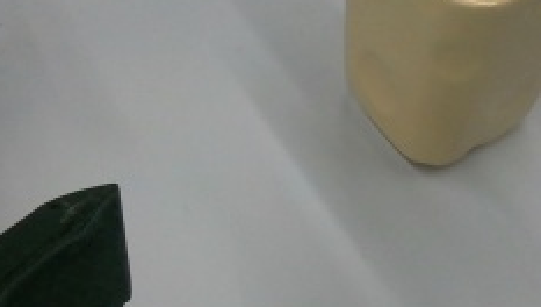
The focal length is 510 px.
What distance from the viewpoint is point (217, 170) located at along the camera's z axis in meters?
0.268

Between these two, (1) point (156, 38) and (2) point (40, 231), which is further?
(1) point (156, 38)

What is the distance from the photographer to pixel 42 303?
6.7 centimetres

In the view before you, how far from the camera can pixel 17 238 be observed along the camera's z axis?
7.2cm

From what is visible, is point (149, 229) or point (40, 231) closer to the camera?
point (40, 231)

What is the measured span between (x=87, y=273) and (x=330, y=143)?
20.3cm

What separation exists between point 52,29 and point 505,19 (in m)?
0.280

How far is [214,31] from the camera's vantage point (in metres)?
0.325

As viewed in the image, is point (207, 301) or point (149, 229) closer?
point (207, 301)

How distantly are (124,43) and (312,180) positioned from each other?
0.155 meters

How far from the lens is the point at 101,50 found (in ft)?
1.069

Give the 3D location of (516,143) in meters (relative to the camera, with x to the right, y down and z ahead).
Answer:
(0.131, -0.006, 0.255)

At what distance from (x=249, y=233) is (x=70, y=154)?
0.111 metres

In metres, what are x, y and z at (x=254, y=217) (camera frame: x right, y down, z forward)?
(-0.007, 0.032, 0.250)

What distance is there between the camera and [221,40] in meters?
0.320

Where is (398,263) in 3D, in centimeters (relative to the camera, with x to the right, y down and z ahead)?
(6.0, 5.1, 22.7)

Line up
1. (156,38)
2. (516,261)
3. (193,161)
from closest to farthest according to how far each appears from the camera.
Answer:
(516,261) < (193,161) < (156,38)

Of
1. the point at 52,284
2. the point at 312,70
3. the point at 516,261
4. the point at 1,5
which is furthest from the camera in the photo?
the point at 1,5

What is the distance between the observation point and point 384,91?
234 millimetres

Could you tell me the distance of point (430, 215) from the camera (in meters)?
0.239

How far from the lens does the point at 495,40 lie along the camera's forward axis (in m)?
0.177

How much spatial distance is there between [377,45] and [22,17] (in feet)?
0.813
